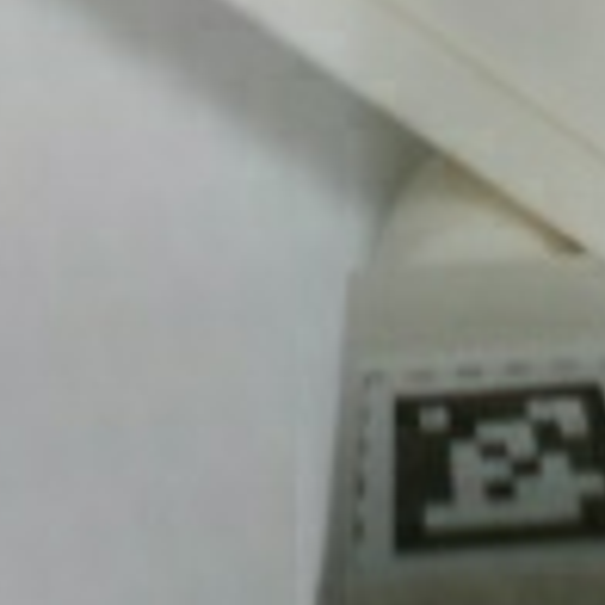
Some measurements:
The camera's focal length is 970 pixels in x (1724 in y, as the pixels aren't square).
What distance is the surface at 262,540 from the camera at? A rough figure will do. 16 centimeters
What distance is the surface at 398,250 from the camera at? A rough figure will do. 13 centimeters
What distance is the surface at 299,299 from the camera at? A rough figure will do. 15 centimeters
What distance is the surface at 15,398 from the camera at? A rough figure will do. 16 centimeters
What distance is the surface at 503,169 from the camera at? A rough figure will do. 12 centimeters
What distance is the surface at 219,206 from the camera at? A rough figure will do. 15 centimeters
